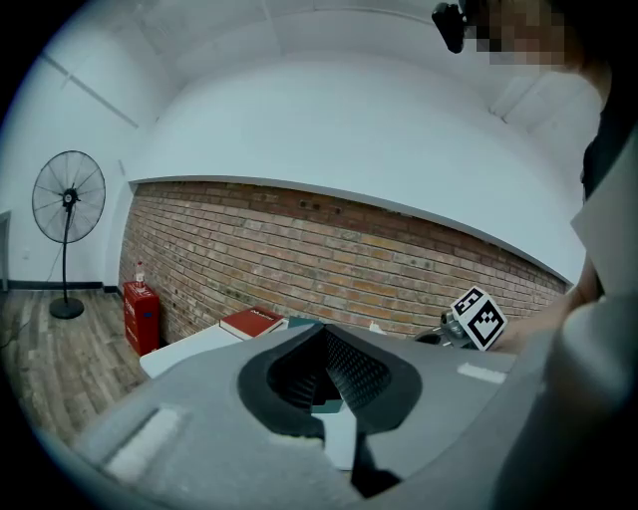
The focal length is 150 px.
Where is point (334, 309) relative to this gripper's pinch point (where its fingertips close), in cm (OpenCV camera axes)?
(6.6, 22.9, 61.4)

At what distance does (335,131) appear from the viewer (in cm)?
66.7

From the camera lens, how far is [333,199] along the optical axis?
778 millimetres

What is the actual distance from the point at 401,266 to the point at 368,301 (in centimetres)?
24.5

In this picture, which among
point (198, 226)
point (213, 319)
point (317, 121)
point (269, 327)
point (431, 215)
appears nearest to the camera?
point (269, 327)

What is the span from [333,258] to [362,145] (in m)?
0.593

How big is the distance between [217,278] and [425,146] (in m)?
1.409

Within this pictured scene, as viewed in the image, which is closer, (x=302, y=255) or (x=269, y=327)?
(x=269, y=327)

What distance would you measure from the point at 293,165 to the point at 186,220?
2.926ft

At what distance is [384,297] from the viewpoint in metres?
0.705

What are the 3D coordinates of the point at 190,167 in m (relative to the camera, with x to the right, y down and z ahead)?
(-0.874, -0.580, 0.753)

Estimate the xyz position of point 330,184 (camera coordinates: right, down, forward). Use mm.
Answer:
(48, -308, 642)

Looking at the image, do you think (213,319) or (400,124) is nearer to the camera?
(400,124)

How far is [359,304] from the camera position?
2.343 ft

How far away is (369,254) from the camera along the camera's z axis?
2.406 ft

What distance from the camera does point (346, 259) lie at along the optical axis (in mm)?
742

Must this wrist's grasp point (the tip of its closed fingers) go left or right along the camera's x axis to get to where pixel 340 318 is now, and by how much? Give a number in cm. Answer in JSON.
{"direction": "right", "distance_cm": 9.6}

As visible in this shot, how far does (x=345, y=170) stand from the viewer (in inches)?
25.26

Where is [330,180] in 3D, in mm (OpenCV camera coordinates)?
(49, -329, 644)

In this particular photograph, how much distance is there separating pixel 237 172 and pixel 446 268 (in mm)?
1249

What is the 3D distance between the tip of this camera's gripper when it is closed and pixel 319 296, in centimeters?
64.9

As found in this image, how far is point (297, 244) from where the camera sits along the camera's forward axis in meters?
0.774

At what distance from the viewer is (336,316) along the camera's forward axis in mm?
719

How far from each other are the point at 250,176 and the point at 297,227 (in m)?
0.366

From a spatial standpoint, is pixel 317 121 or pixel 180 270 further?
pixel 180 270

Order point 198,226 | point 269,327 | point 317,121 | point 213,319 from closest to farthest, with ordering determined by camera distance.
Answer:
point 269,327
point 317,121
point 213,319
point 198,226

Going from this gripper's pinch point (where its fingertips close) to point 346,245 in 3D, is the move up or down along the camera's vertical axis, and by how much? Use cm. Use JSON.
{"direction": "up", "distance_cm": 9.1}
